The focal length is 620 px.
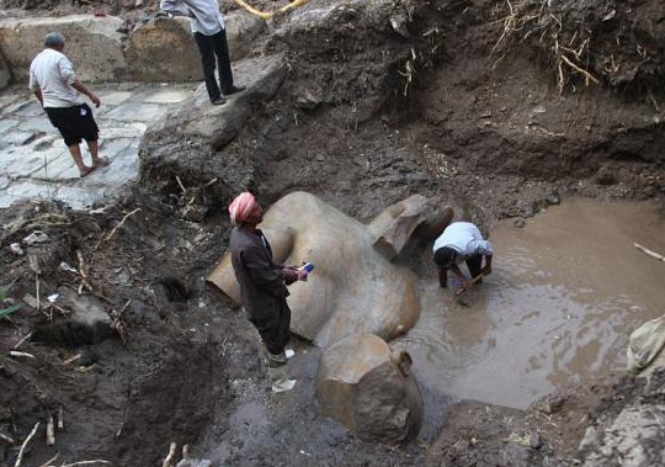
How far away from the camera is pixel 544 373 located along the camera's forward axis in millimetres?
4687

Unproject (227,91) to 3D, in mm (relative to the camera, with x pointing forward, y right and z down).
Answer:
(6270, -1056, -1421)

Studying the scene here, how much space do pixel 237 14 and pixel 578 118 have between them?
13.4ft

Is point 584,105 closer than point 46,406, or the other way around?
point 46,406

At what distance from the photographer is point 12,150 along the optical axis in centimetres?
686

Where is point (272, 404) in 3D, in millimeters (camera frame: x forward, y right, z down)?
(4594, -439, 1259)

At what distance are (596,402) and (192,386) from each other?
9.22 feet

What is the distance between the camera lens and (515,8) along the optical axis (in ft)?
21.3

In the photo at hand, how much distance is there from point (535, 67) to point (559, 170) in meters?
1.14

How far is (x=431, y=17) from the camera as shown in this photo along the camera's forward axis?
22.0ft

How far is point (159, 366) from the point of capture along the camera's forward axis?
4.54 m

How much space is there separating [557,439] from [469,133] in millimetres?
3777

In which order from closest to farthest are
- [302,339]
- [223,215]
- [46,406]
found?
[46,406], [302,339], [223,215]

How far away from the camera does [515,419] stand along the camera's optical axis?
14.0 ft

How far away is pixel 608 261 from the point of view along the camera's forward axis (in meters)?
5.66

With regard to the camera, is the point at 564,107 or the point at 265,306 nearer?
the point at 265,306

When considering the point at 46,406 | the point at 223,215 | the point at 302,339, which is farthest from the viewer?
the point at 223,215

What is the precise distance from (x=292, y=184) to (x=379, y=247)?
135 cm

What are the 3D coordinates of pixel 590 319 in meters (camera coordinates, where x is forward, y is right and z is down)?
(5.10, 2.12, 0.71)

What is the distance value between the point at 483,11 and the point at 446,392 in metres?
4.16

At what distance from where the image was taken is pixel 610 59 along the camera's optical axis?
20.5ft

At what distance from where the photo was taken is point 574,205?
21.2 ft

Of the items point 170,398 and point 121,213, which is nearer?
point 170,398
